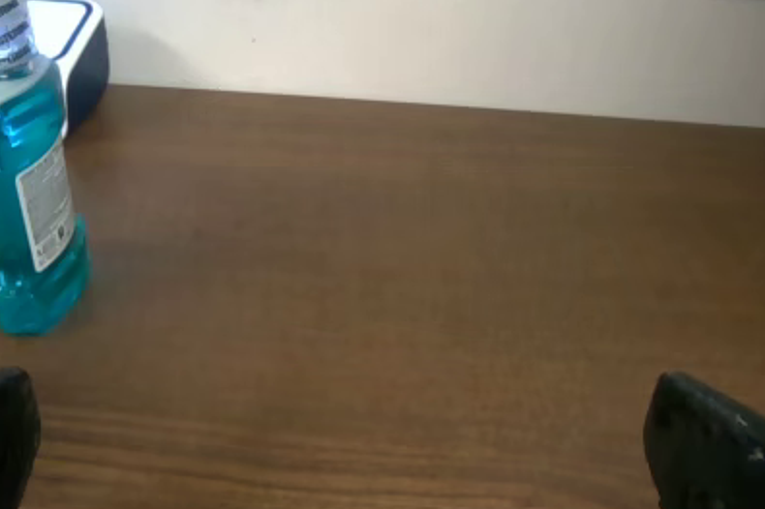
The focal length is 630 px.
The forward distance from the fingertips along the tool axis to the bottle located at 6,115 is 18 cm.
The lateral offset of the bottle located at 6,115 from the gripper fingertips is 15 cm to the left.
